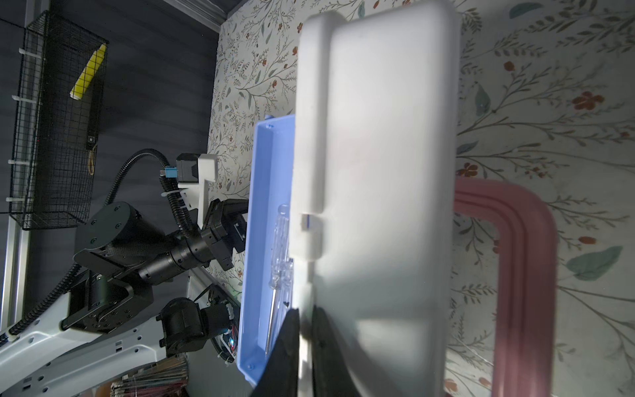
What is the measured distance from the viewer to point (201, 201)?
0.293 meters

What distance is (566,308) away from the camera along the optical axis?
177mm

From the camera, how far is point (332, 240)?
0.082m

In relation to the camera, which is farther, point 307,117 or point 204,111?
point 204,111

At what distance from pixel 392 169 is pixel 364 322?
1.96 inches

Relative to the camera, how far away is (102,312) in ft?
0.917

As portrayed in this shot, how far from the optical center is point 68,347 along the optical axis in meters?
0.290

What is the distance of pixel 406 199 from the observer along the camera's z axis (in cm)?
7.2

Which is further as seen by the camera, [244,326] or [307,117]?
[244,326]

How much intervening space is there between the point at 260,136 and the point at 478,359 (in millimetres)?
312

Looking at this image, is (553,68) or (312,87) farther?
(553,68)

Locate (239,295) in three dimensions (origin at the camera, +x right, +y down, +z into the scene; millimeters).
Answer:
(-158, 226, 527)

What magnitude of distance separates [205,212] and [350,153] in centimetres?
27.6

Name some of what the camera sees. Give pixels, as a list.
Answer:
- pink handle (526,261)

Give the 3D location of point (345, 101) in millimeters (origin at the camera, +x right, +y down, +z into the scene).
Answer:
(14, -30, 78)

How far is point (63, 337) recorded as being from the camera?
10.75 inches

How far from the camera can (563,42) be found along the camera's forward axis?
18.7 cm

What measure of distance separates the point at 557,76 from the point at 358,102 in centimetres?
23.4
